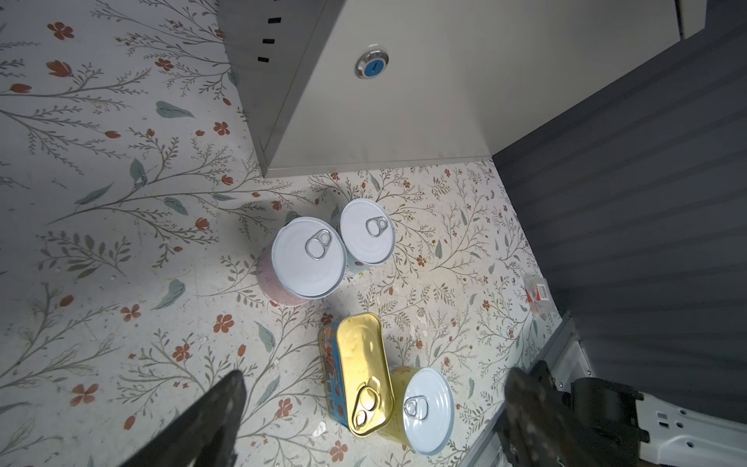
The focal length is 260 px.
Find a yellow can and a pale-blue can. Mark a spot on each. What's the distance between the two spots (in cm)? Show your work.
Yellow can: pixel (426, 407), depth ≈ 27.5 cm
Pale-blue can: pixel (366, 232), depth ≈ 29.7 cm
Difference in the image plane ≈ 18.3 cm
Depth difference = 29.7 - 27.5 = 2.2 cm
Straight-line distance = √(difference in the image plane² + depth difference²) = √(18.3² + 2.2²) = 18.4 cm
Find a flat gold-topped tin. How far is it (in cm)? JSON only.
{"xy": [362, 372], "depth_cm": 25.8}
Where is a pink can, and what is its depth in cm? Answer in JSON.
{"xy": [308, 259], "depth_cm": 24.9}
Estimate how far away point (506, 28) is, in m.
0.223
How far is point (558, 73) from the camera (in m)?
0.339
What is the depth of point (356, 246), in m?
0.283
